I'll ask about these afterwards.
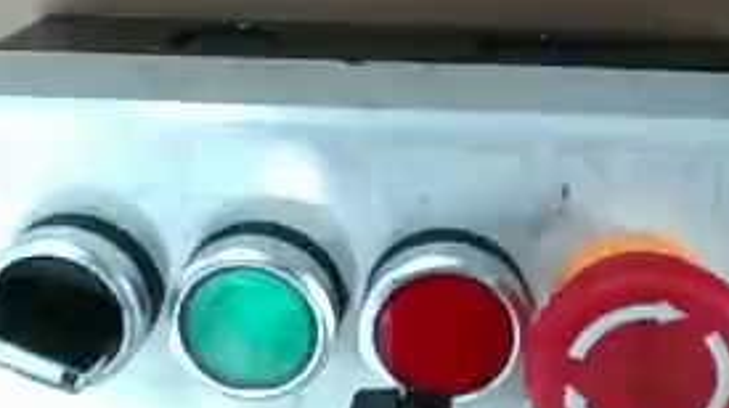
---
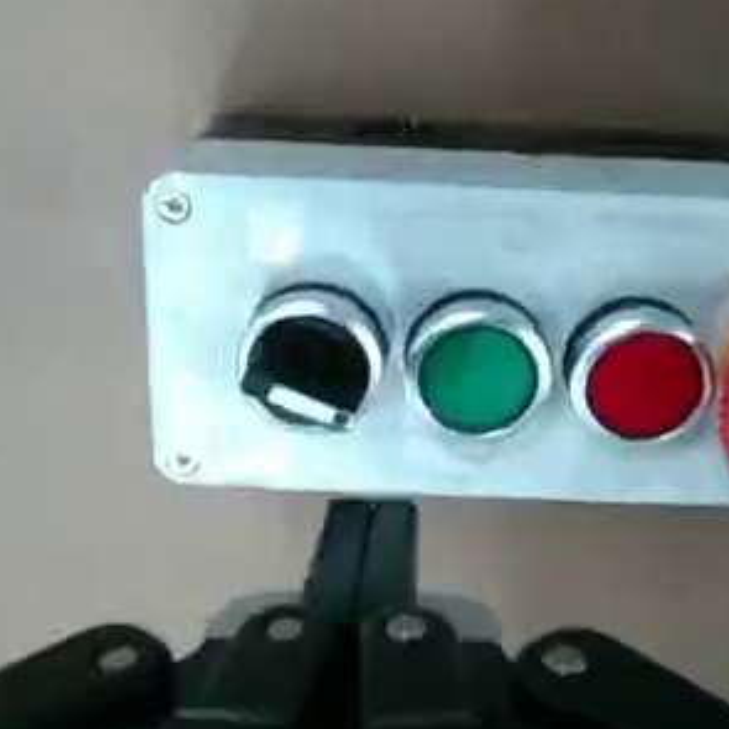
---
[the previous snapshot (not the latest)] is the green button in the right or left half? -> Left.
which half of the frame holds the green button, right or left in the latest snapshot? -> Right.
